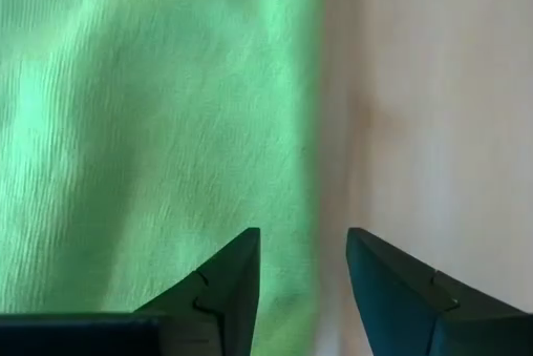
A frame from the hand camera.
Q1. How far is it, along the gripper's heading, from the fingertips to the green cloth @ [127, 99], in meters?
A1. 0.037 m

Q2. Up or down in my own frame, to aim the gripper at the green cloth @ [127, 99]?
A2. up

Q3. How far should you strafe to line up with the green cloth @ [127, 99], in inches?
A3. left: 2.7 in

